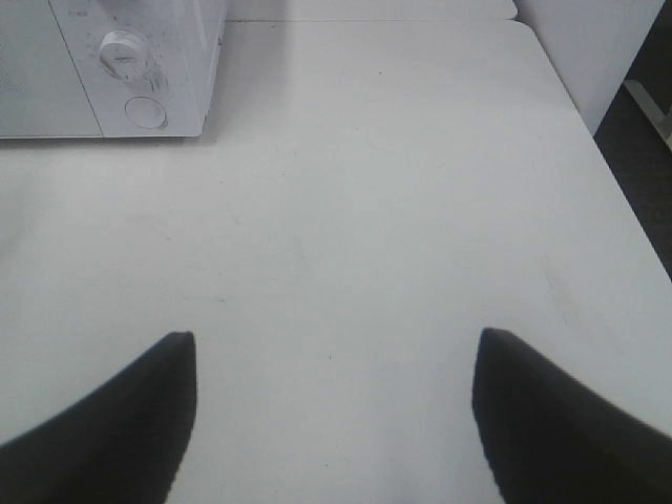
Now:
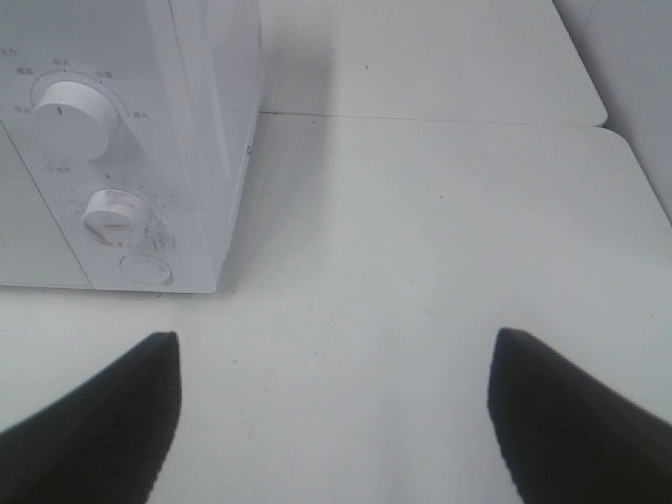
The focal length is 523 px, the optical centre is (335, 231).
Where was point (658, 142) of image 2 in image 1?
[553, 21]
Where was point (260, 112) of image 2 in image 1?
[228, 20]
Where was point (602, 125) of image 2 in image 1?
[513, 18]
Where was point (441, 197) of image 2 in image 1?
[381, 73]
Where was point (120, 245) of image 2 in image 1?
[127, 78]
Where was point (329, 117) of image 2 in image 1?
[286, 21]
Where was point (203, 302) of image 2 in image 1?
[192, 148]
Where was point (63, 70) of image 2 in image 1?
out of view
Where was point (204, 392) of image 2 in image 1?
[198, 202]
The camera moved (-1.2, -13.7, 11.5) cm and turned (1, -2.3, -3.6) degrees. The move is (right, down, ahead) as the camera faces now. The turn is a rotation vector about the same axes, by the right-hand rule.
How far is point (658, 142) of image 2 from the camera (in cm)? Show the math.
Match in image 1: (553, 21)
Lens distortion: small
With the camera's turn undone = (553, 21) rotated by (-1, 2.3, 3.6) degrees = (589, 43)
Shift in y = 43 - 142 = -99 px
Pixels from centre = 43 - 231 = -188 px
Depth = (focal length × move down - pixels from centre × move ahead) / shift = (523 × (-13.7) - (-188) × 11.5) / (-99) = (-7165.1 - (-2162)) / (-99) = -5003.1 / (-99) = 50.5 cm
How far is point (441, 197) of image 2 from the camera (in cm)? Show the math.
Match in image 1: (381, 73)
Lens distortion: small
With the camera's turn undone = (381, 73) rotated by (-1, 2.3, 3.6) degrees = (412, 86)
Shift in y = 86 - 197 = -111 px
Pixels from centre = 86 - 231 = -145 px
Depth = (focal length × move down - pixels from centre × move ahead) / shift = (523 × (-13.7) - (-145) × 11.5) / (-111) = (-7165.1 - (-1667.5)) / (-111) = -5497.6 / (-111) = 49.5 cm
